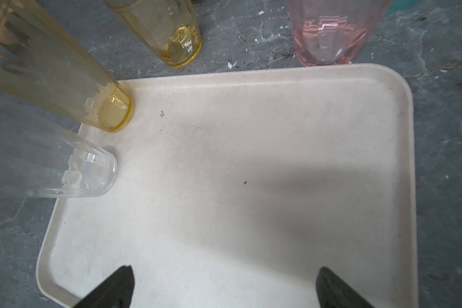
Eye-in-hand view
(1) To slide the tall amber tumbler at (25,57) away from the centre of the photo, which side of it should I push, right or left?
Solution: Right
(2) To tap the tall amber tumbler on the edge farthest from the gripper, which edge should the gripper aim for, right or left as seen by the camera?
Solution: Left
